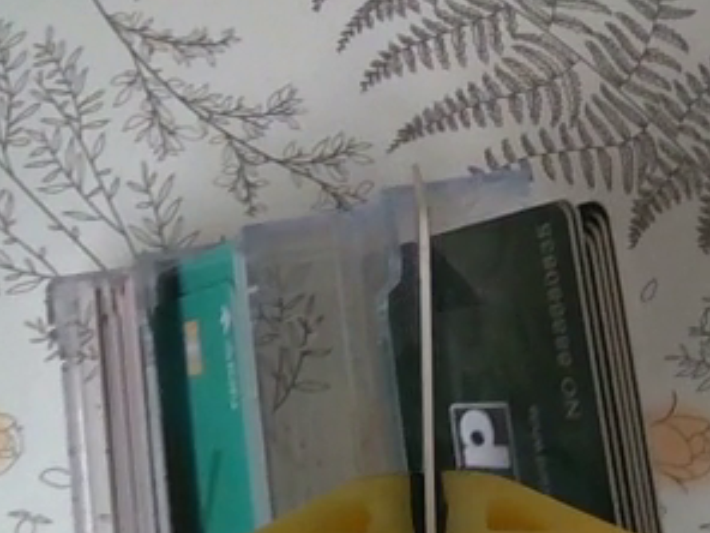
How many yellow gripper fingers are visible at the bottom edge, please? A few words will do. Two yellow fingers.
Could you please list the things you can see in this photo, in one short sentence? I can see a clear plastic card holder, several cards and yellow gripper fingers on a cloth or surface printed with leaves.
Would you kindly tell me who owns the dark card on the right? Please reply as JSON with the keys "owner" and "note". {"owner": null, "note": "The photo does not show who owns the dark card, so I can't tell."}
Depth of the surface at (58, 358) from the viewer? No need to be exact. 24 cm
Depth to the point seen at (73, 406), please. No need to be exact. 24 cm
Tell me how far into the scene the surface at (588, 423) sits, measured from the camera. No need to be exact. 13 cm
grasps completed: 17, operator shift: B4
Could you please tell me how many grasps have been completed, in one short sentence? 17 grasps have been completed.
